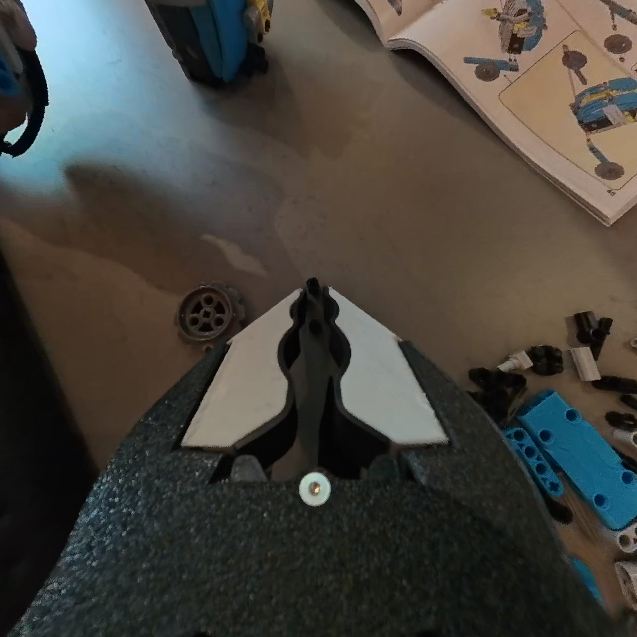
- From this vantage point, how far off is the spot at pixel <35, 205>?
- approx. 18.2 centimetres
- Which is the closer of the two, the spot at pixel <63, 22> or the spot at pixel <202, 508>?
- the spot at pixel <202, 508>
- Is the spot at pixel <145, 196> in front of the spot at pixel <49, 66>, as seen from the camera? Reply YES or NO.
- YES
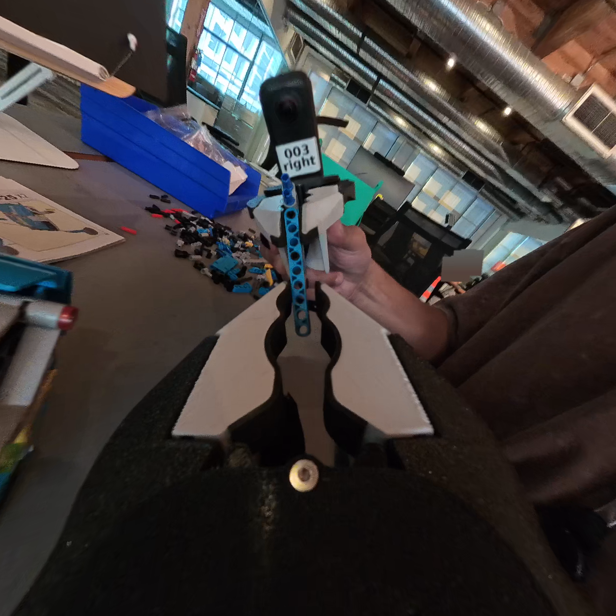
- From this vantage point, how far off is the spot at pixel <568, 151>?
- approx. 301.7 centimetres
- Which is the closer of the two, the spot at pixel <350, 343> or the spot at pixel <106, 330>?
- the spot at pixel <350, 343>
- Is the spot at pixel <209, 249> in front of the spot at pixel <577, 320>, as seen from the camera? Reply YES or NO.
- NO
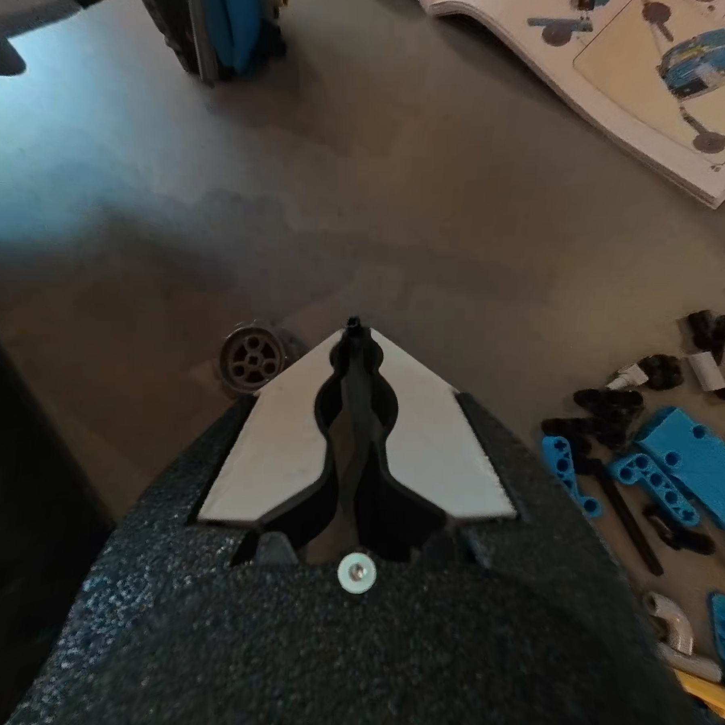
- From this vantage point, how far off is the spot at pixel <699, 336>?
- approx. 14.3 centimetres
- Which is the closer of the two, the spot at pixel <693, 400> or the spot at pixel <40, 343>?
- the spot at pixel <693, 400>
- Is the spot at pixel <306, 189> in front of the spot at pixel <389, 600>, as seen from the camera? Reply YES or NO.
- NO
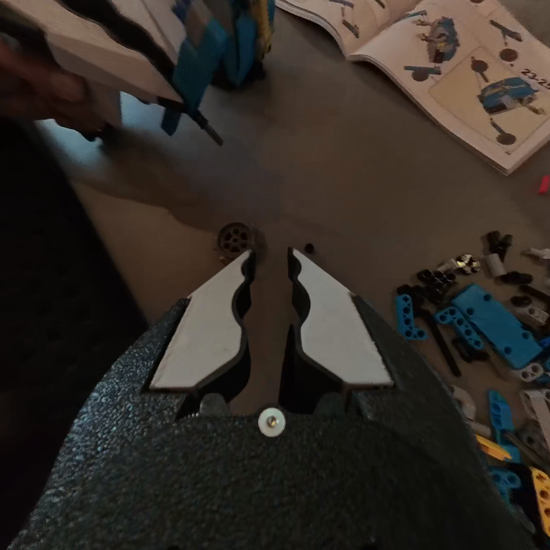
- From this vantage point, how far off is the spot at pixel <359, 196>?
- approx. 19.7 centimetres
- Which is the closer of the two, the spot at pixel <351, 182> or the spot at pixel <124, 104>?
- the spot at pixel <351, 182>
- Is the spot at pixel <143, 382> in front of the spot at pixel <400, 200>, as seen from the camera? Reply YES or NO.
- YES
